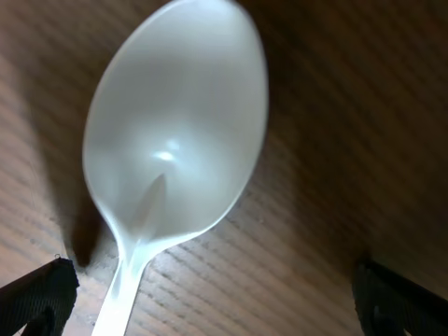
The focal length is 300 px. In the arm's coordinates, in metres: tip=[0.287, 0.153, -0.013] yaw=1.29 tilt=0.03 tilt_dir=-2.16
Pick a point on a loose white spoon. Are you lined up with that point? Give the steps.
Loose white spoon: pixel (176, 140)
Spot straight below the gripper: (208, 268)
Offset right in the image ≈ -0.007 m
Offset up in the image ≈ 0.047 m
Image right, in the arm's axes = (cos(yaw), sin(yaw)) = (cos(1.29), sin(1.29)) = (0.277, 0.961)
Image up, in the arm's axes = (-sin(yaw), cos(yaw)) = (-0.961, 0.277)
Move = offset right × image right + offset up × image up = -0.007 × (0.277, 0.961) + 0.047 × (-0.961, 0.277) = (-0.047, 0.006) m
Goal = tip + move = (0.287, 0.153) + (-0.047, 0.006) = (0.240, 0.159) m
Distance to move = √((-0.047)² + 0.006²) = 0.047 m
Lined up (within 0.02 m)? 0.047 ≥ 0.02, so no
